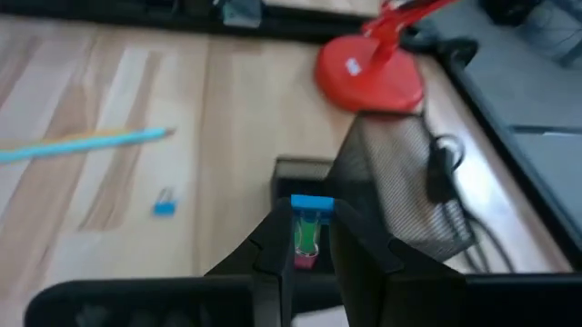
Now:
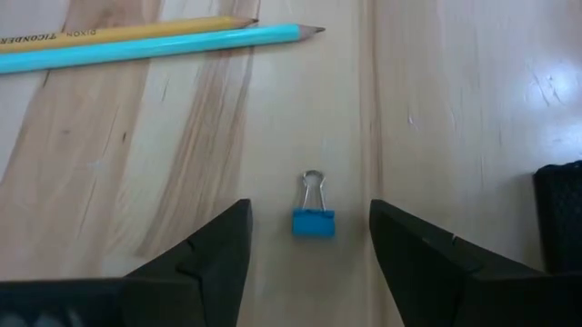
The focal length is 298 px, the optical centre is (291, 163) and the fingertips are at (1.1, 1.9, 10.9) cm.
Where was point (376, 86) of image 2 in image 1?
[200, 153]
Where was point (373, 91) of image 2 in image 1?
[198, 155]
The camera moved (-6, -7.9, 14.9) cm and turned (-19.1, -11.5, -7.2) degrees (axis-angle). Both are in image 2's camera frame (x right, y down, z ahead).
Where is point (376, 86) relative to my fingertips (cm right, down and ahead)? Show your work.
Same point in image 1: (200, 153)
Lens distortion: small
Without the rotation = (200, 153) rotated by (19.1, 11.5, 7.2) degrees = (267, 43)
Shift in x = 267 - 376 = -109 px
Pixels from centre = 267 - 291 = -24 px
Depth = (focal length · move right - pixels from centre · move ahead) / shift = (298 · (-6) - (-24) · 14.9) / (-109) = (-1788 - (-357.6)) / (-109) = -1430.4 / (-109) = 13.1 cm
Right of the camera = (x - centre x) · depth / focal length = (376 - 291) · 13.1 / 298 = 3.7 cm
Down from the camera = (y - centre y) · depth / focal length = (86 - 163) · 13.1 / 298 = -3.4 cm
Offset = (right, down, depth) - fingertips = (3.7, -3.4, 13.1) - (1.1, 1.9, 10.9) = (2.6, -5.3, 2.2) cm
Between the fingers? no
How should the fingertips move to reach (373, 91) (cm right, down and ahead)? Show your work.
Same point in image 1: (198, 155)
Lens distortion: small
Without the rotation = (198, 155) rotated by (19.1, 11.5, 7.2) degrees = (265, 45)
Shift in x = 265 - 373 = -108 px
Pixels from centre = 265 - 291 = -26 px
Depth = (focal length · move right - pixels from centre · move ahead) / shift = (298 · (-6) - (-26) · 14.9) / (-108) = (-1788 - (-387.4)) / (-108) = -1400.6 / (-108) = 13.0 cm
Right of the camera = (x - centre x) · depth / focal length = (373 - 291) · 13.0 / 298 = 3.6 cm
Down from the camera = (y - centre y) · depth / focal length = (91 - 163) · 13.0 / 298 = -3.1 cm
Offset = (right, down, depth) - fingertips = (3.6, -3.1, 13.0) - (1.1, 1.9, 10.9) = (2.5, -5.0, 2.1) cm
Between the fingers? no
